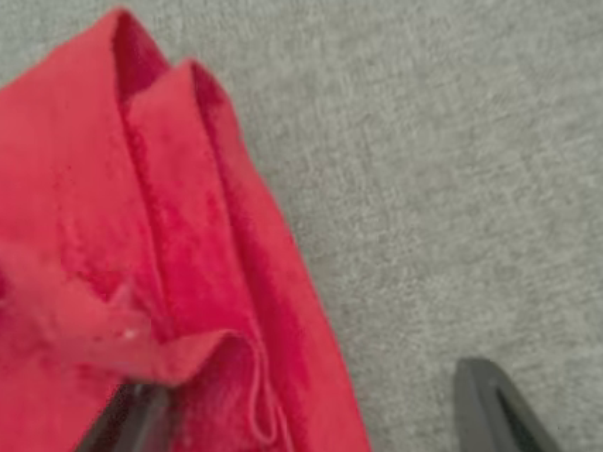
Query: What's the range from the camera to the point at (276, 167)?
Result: Around 12.9 cm.
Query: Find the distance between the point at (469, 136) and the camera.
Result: The camera is 12.1 cm from the point at (469, 136).
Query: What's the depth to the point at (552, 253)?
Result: Somewhere near 10.7 cm.
